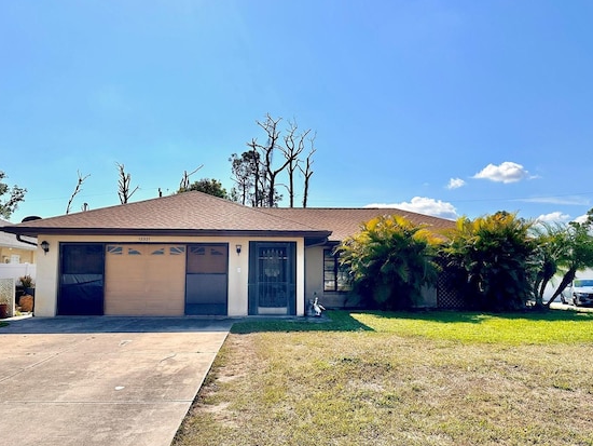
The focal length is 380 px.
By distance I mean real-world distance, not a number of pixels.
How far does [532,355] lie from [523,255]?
7.43 metres

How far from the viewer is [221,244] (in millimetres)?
11278

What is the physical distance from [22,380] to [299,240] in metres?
7.35

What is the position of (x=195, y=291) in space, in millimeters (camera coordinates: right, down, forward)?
(-3734, 2517, 13992)

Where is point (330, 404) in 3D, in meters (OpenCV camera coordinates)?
(0.36, 1.91, 4.02)

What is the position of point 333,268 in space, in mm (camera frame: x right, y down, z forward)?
(1283, 1584, 13357)

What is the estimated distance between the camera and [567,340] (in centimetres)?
766

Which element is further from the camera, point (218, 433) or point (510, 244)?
point (510, 244)

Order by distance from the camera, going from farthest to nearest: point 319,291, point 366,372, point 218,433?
point 319,291, point 366,372, point 218,433

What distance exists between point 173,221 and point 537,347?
362 inches

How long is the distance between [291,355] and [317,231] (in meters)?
4.97

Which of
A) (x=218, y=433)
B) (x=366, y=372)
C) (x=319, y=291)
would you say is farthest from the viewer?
(x=319, y=291)

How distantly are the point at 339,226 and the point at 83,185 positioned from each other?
89.4 ft

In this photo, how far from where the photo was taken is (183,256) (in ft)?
37.4

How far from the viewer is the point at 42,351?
6609mm

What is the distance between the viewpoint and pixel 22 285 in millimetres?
14345

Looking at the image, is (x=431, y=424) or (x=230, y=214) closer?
(x=431, y=424)

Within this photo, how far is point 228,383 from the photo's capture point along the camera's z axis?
475 centimetres

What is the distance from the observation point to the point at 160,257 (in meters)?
11.4

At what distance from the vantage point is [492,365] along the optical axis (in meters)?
5.50

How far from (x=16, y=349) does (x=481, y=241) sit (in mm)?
12628

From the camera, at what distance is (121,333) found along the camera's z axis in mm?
8396

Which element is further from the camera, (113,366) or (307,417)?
(113,366)
